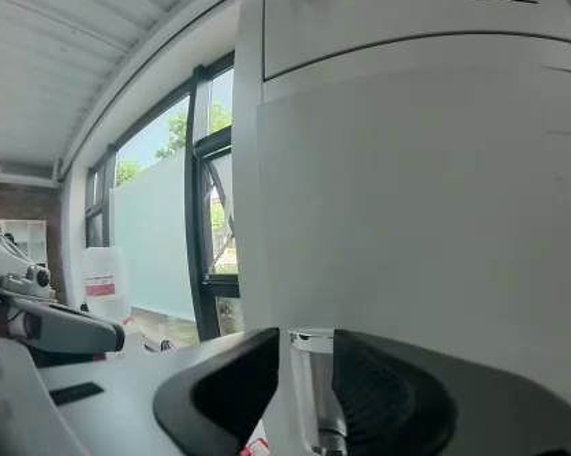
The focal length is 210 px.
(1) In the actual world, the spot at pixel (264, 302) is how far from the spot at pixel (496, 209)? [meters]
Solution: Approx. 0.151 meters.
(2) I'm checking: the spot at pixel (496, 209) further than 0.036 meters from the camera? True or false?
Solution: True.
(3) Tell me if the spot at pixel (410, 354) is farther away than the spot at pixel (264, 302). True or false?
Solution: False.
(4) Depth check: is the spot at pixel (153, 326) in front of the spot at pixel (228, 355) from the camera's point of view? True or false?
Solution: False.
